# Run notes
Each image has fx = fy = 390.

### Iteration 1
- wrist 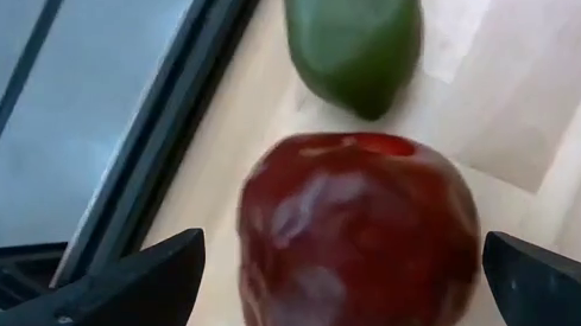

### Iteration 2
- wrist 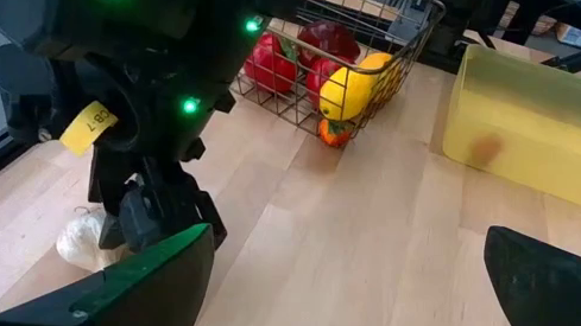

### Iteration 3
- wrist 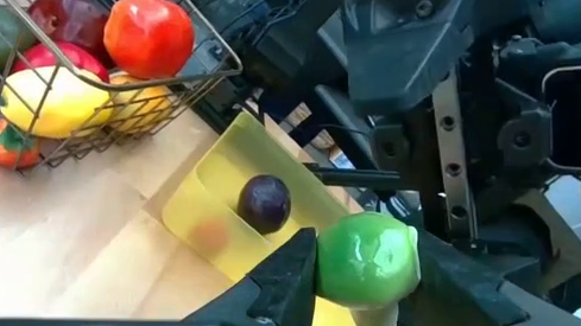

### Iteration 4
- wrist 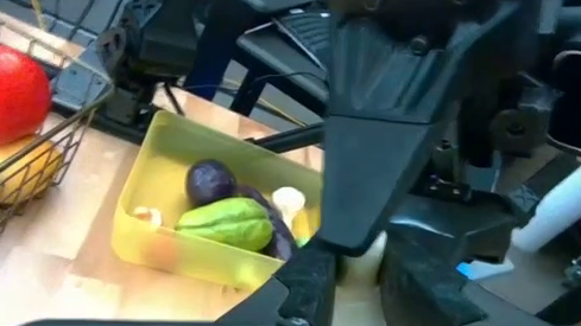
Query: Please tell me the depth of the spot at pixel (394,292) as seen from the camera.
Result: Its depth is about 7.2 cm.
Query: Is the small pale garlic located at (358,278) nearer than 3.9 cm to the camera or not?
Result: no
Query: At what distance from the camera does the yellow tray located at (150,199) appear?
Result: The yellow tray located at (150,199) sits about 44.1 cm away.
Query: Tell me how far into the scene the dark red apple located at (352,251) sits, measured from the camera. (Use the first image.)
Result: Around 8.5 cm.
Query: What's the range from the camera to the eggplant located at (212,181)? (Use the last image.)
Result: 45.0 cm or so.
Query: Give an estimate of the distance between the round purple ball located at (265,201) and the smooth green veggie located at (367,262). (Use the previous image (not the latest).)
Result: Close to 33.2 cm.
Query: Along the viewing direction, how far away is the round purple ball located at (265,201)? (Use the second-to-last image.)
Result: It's about 41.2 cm away.
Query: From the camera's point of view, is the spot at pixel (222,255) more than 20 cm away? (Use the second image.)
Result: yes
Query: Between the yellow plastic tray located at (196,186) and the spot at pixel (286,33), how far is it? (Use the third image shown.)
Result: Looks like 23.9 cm.
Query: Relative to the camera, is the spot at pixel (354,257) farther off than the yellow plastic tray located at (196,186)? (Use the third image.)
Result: no
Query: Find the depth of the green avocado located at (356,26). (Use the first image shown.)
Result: Somewhere near 12.6 cm.
